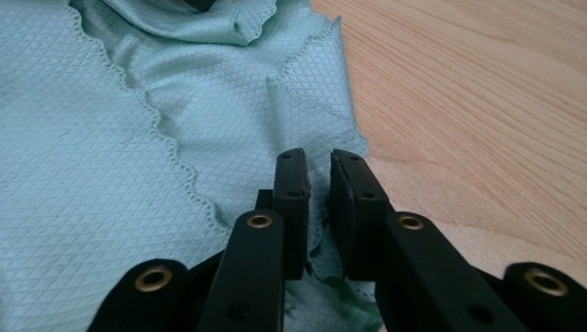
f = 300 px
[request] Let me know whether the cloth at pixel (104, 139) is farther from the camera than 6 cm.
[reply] Yes.
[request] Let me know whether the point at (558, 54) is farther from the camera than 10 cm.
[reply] Yes.
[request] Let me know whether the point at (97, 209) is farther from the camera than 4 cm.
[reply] Yes.
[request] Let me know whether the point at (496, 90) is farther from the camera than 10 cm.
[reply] Yes.
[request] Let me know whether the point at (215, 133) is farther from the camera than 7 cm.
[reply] Yes.
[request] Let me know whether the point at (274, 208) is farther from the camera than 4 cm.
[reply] Yes.
